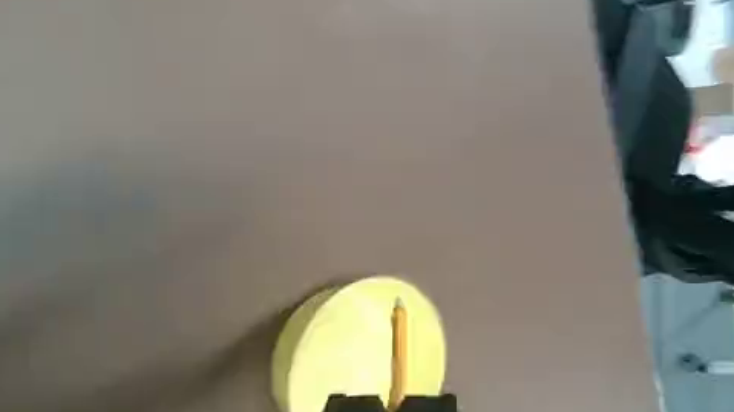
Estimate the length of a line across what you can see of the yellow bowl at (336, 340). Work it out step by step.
Real size ≈ 11.5 cm
Opposite edges: (274, 384), (439, 319)
Apparent size = √((439 - 274)² + (384 - 319)²) = 177 px
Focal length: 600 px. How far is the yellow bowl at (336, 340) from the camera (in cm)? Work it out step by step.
Depth = focal length · real size / apparent size = 600 · 11.5 / 177 = 39.0 cm
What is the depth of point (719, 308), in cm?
253.1
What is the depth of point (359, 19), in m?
0.404
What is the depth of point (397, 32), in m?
0.426
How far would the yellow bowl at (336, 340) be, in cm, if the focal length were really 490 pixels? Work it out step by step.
Depth = focal length · real size / apparent size = 490 · 11.5 / 177 = 31.8 cm
